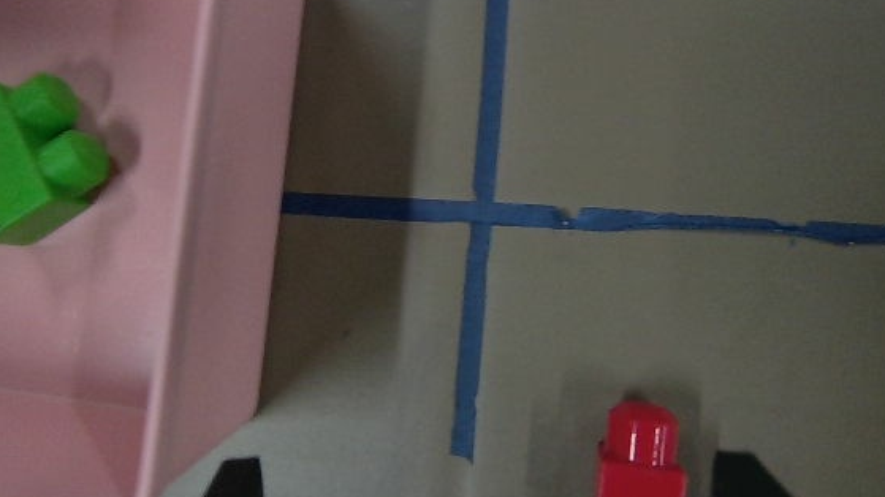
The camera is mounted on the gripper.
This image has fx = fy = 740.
To get my fingers lined up with the green block, which way and how far do I move sideways? Report lengths in centimetres.

16.4 left

At what distance from the camera does the green block appear? Report lengths in centimetres. Digits only.

27.4

